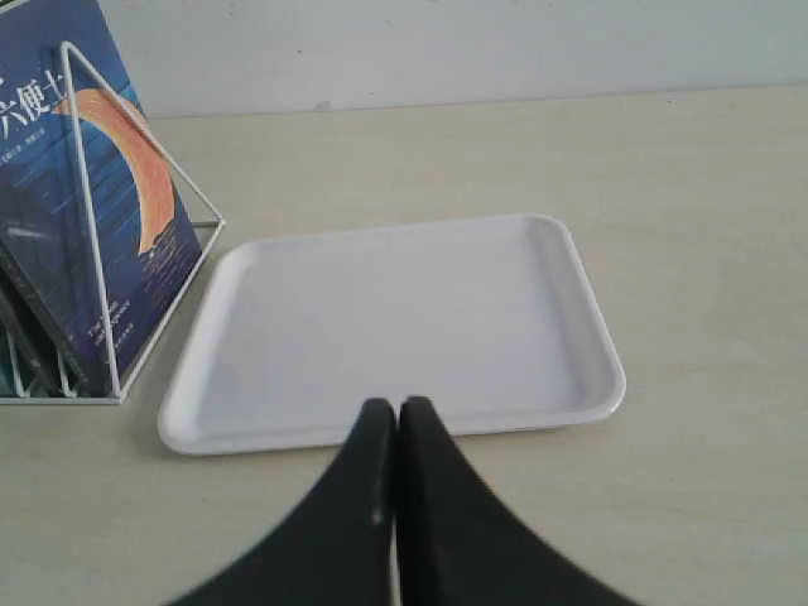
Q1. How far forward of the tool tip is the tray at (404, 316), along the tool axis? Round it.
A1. Approx. 27 cm.

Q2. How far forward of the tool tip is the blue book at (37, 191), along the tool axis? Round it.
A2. Approx. 24 cm.

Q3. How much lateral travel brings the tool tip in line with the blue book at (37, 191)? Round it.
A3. Around 19 cm left.

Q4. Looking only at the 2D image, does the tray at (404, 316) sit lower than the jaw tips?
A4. No.

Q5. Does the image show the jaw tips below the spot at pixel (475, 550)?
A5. No.

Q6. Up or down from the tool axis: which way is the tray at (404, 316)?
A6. Move down.

